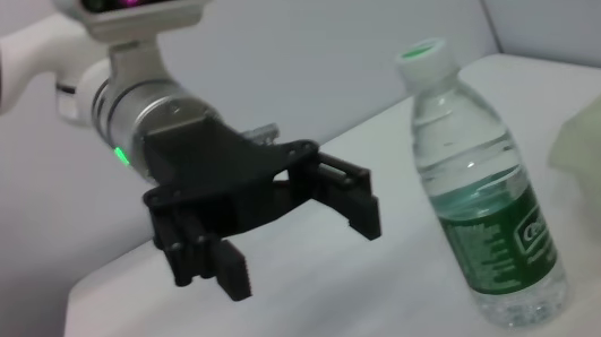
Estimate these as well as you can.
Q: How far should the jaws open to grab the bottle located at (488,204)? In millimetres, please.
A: ~58 millimetres
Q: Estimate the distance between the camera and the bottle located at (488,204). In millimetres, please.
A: ~387 millimetres
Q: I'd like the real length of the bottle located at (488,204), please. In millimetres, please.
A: ~182 millimetres
